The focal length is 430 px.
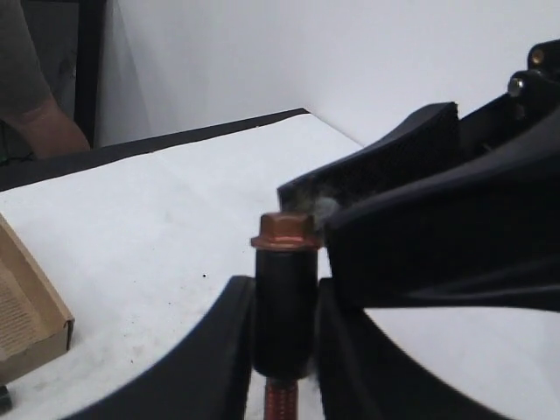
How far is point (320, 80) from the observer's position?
834mm

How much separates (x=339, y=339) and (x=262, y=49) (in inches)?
34.22

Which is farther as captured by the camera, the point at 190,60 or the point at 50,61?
the point at 50,61

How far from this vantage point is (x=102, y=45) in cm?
123.4

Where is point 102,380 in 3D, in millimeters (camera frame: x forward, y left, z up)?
(353, 144, -153)

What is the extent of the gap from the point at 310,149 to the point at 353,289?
2.290 ft

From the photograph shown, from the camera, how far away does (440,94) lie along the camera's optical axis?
0.699 meters

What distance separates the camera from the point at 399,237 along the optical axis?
9.7 cm

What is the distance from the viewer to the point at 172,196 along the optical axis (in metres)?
0.567

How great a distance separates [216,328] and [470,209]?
0.061 meters

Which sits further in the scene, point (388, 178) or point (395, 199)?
point (388, 178)

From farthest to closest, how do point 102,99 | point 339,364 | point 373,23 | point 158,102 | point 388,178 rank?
1. point 102,99
2. point 158,102
3. point 373,23
4. point 388,178
5. point 339,364

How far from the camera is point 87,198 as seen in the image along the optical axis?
0.520 metres

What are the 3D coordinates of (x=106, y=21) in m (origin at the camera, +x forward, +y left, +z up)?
(1.182, 0.473, 0.461)

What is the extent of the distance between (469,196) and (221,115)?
0.973 metres

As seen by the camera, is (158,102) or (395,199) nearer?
(395,199)

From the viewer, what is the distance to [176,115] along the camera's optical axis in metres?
1.140

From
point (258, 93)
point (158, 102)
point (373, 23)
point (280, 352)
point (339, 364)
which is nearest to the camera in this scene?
point (339, 364)

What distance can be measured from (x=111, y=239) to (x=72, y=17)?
2.949ft

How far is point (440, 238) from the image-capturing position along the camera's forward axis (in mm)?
98

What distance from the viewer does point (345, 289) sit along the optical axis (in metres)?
0.098

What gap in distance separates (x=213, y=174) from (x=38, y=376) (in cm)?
34.9

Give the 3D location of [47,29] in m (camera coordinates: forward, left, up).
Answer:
(1.114, 0.595, 0.414)
